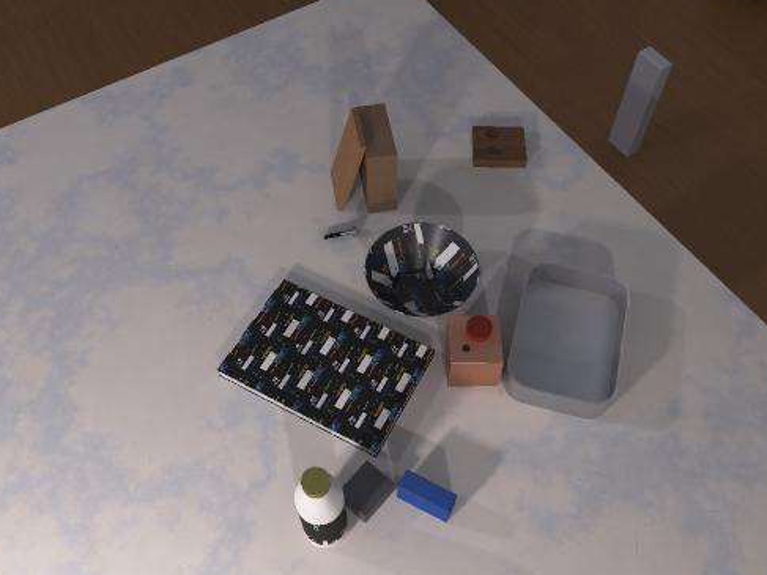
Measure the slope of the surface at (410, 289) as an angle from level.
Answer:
0 degrees
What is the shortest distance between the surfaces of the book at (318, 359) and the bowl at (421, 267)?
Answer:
0.029 meters
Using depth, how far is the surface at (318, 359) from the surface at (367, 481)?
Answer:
0.185 meters
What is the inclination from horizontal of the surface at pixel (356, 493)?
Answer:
1 degree
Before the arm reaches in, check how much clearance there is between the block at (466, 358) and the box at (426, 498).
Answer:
0.143 meters
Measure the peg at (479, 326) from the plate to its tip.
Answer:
0.012 meters
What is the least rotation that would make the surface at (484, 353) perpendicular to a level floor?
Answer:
90 degrees
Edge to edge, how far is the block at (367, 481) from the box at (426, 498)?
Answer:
0.007 meters
